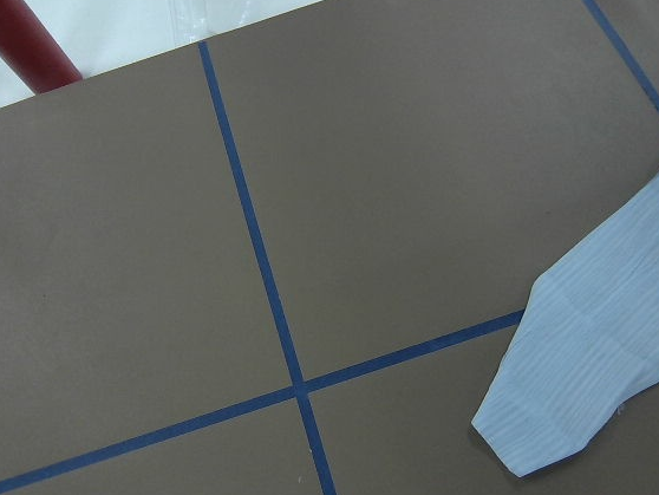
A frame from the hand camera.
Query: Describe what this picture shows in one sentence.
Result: A brown surface marked with crossing dark blue lines has a pale blue, ribbed piece of material lying at the right, with part of a red cylindrical object at the top left.
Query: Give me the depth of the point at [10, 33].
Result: 622 mm
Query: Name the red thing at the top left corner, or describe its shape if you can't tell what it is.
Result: A red cylindrical, rod-like object
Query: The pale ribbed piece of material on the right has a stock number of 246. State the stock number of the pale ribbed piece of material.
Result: 246
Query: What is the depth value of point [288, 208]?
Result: 526 mm
